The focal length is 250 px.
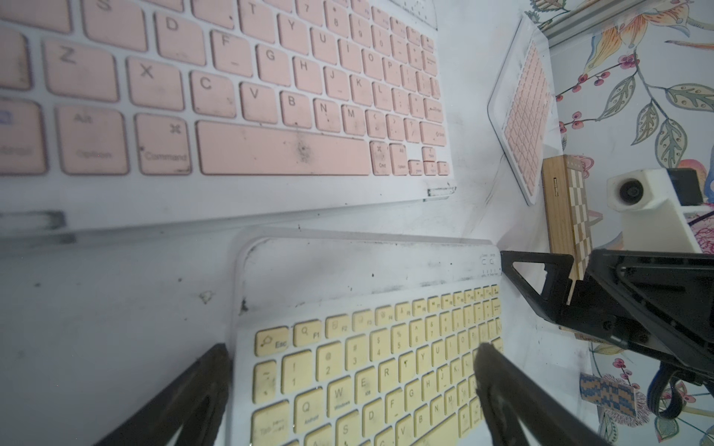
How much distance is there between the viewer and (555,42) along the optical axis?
0.515m

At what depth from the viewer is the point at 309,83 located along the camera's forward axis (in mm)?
117

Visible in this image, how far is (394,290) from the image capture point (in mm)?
147

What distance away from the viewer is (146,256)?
3.34 inches

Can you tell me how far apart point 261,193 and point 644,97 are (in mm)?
678

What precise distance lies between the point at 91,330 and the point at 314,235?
3.19 inches

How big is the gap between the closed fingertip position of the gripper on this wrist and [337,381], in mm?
34

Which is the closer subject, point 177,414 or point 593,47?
point 177,414

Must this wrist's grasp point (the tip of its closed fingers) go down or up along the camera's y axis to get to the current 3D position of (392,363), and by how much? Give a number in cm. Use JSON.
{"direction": "down", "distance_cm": 2.7}

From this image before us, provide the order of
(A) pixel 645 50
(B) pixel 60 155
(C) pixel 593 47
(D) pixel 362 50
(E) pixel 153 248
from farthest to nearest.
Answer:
(C) pixel 593 47
(A) pixel 645 50
(D) pixel 362 50
(E) pixel 153 248
(B) pixel 60 155

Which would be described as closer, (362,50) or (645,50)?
(362,50)

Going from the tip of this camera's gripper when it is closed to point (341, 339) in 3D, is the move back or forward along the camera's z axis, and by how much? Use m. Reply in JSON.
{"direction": "forward", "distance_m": 0.027}

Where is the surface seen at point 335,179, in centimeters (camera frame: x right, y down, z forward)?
(-0.9, -1.8, 12.3)

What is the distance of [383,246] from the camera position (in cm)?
14.6

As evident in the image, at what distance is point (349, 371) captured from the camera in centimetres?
12.4

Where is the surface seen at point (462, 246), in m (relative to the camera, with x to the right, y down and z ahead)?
(0.087, 0.022, 0.199)

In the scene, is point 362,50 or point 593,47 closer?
point 362,50

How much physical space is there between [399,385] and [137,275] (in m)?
0.136

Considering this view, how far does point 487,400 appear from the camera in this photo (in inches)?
3.44

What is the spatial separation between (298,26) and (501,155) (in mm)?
261

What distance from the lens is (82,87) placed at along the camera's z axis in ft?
0.223

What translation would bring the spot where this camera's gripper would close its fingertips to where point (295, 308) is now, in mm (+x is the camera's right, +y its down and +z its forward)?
(-26, -13, 15)

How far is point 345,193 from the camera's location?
12.6 centimetres

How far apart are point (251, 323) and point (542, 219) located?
0.412 metres

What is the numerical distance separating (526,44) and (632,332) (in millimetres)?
369

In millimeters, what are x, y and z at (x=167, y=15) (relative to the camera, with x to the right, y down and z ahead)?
(-61, -62, 82)

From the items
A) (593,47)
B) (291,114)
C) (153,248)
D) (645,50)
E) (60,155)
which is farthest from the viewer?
(593,47)
